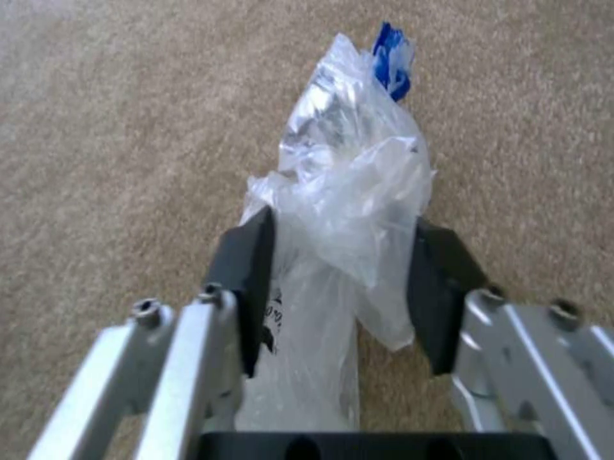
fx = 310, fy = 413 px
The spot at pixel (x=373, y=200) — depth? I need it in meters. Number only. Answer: 0.111
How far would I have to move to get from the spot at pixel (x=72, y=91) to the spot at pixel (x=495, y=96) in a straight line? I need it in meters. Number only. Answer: 0.339
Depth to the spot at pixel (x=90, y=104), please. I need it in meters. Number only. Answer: 0.262
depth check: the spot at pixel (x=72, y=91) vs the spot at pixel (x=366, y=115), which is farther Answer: spot at pixel (x=72, y=91)
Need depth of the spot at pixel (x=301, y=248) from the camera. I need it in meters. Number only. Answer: 0.117
